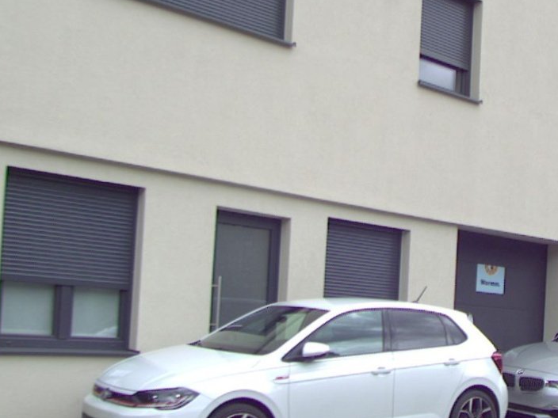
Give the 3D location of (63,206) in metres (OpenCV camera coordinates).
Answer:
(-1.99, -0.01, 7.71)

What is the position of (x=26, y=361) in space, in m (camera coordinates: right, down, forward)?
(-2.25, 1.34, 7.28)

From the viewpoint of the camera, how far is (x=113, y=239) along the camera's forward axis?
794 cm

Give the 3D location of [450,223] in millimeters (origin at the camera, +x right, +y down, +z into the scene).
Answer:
(2256, 178, 10175)

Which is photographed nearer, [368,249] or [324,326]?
[324,326]

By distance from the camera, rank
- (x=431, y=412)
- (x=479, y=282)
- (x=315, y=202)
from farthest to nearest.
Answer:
(x=479, y=282)
(x=315, y=202)
(x=431, y=412)

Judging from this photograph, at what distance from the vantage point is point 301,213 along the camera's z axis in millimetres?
8983

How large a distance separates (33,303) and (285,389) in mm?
2798

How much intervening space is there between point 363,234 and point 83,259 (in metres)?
3.43

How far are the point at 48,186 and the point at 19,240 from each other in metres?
0.56

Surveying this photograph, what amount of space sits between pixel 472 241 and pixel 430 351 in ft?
14.0

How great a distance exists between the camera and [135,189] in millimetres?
7954

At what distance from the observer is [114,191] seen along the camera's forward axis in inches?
315

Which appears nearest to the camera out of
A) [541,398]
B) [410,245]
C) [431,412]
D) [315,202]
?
[431,412]

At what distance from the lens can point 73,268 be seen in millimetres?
7713

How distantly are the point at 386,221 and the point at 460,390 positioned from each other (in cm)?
294

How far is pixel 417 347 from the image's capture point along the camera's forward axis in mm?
7536

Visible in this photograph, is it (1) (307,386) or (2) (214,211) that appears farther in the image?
(2) (214,211)

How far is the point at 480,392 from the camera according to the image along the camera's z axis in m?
7.24

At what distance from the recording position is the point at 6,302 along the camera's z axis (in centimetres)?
752

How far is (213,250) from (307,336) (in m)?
2.11

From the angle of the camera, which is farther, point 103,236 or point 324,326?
point 103,236

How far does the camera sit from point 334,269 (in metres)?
9.34
